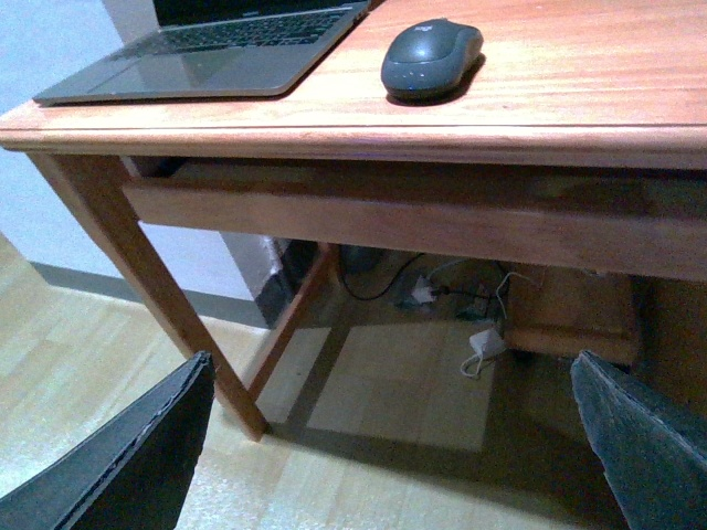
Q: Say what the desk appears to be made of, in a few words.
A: Brown wood
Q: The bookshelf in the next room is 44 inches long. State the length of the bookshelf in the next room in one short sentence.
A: The bookshelf in the next room is 44 inches long.
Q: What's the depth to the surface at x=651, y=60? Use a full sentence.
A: The surface at x=651, y=60 is at a depth of 10.5 inches.
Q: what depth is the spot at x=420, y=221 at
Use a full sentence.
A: The depth of the spot at x=420, y=221 is 12.4 inches.
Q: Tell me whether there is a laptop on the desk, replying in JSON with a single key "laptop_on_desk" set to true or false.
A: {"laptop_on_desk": true}
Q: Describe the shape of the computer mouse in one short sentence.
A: The mouse is a rounded oval with a domed top.
